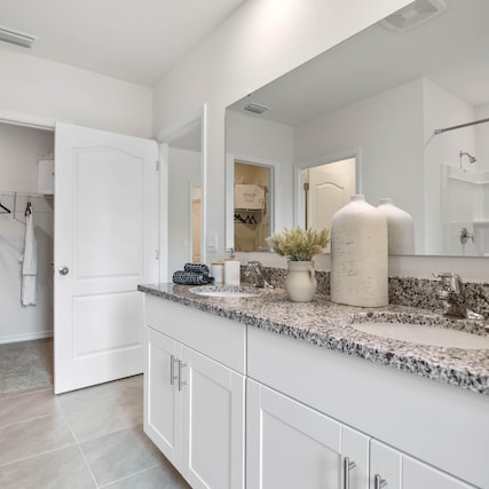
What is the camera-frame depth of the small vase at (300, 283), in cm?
129.5
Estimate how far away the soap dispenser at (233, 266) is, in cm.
186.2
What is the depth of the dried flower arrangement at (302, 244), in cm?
135.0
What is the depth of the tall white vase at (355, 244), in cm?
118.8
